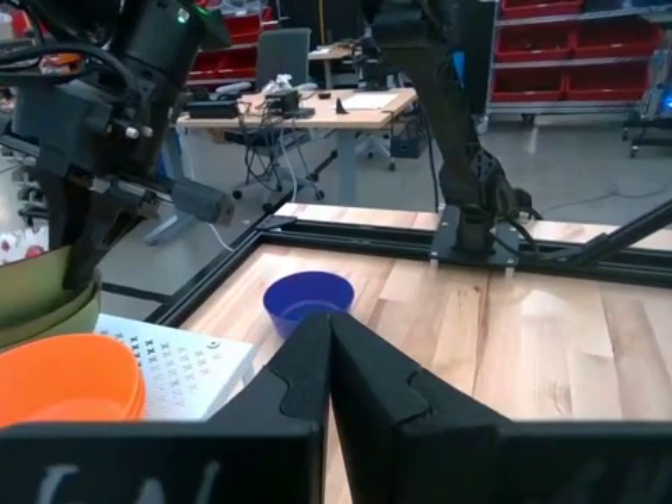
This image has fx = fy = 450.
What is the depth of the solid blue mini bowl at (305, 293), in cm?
62.7
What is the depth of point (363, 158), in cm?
401.7
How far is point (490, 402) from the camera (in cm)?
47.0
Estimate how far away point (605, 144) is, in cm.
383.0
